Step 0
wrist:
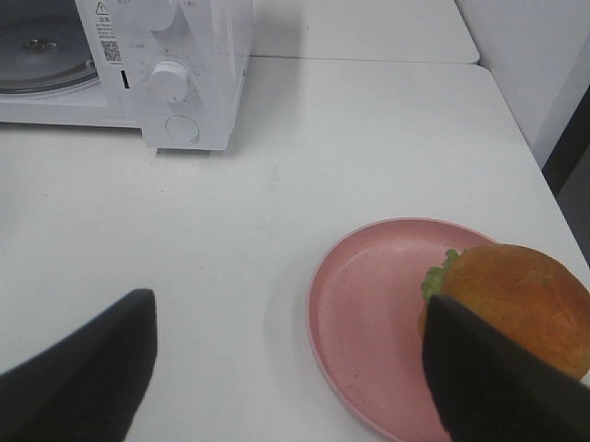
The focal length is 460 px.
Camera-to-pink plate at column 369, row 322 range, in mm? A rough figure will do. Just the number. 375
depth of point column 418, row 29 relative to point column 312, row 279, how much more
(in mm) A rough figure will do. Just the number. 360
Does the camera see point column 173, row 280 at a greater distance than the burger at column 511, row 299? Yes
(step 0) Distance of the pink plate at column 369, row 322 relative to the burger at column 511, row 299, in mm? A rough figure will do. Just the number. 134
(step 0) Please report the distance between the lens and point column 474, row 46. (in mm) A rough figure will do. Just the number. 703
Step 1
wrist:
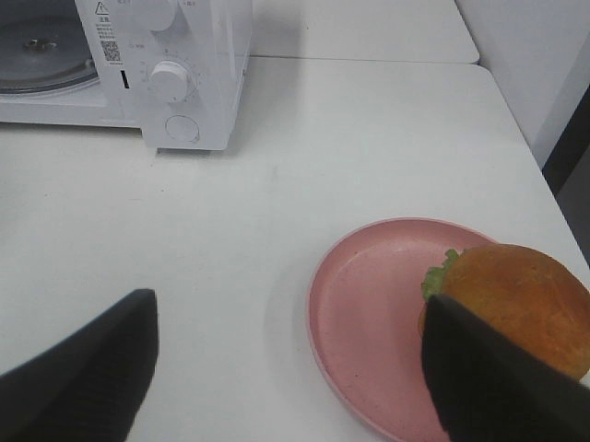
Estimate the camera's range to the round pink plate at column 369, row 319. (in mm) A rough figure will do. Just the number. 377
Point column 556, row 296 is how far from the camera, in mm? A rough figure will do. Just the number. 255
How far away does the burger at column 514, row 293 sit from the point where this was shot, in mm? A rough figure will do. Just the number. 265
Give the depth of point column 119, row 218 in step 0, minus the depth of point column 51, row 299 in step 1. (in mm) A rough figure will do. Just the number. 63
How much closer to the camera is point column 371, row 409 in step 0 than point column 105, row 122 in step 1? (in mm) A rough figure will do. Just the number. 165
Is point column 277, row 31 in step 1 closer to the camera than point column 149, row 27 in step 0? No
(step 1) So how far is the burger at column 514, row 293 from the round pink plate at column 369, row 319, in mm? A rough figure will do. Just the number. 136
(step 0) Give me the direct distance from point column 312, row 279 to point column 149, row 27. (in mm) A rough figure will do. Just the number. 254
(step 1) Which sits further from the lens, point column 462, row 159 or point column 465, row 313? point column 462, row 159
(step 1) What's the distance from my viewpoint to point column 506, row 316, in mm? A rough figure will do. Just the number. 262
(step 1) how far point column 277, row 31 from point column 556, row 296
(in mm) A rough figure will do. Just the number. 598
